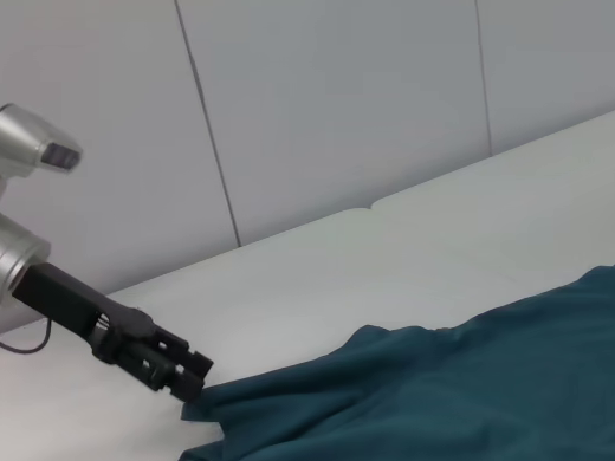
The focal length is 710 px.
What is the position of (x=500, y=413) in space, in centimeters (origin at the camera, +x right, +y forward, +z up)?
(13.2, 49.0, -12.5)

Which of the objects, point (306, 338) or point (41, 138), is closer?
point (41, 138)

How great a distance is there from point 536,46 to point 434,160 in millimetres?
209

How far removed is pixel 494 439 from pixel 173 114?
19.17 inches

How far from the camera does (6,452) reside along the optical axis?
1.891ft

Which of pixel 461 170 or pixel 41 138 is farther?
pixel 461 170

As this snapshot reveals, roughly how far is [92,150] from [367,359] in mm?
386

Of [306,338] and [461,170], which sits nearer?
[306,338]

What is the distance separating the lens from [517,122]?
3.244ft

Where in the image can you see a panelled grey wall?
(338, 85)

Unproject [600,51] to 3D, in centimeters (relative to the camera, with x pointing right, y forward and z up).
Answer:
(41.7, 101.0, 25.6)

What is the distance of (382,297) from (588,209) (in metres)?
0.26

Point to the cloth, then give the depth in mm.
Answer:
[516, 404], 496 mm

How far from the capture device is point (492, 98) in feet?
3.14

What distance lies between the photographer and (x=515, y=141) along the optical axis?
3.278 ft

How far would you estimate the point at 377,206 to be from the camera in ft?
2.95

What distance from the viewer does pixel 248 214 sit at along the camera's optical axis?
858mm

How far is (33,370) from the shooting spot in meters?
0.69

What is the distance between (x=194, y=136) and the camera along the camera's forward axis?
0.80 metres
